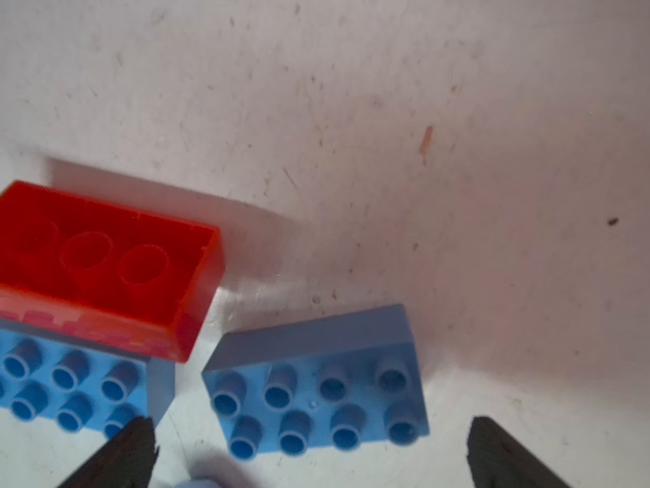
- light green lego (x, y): Not in this picture.
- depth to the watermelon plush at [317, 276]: Not visible.
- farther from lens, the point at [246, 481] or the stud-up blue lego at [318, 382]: The point at [246, 481].
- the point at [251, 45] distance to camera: 3.5 inches.
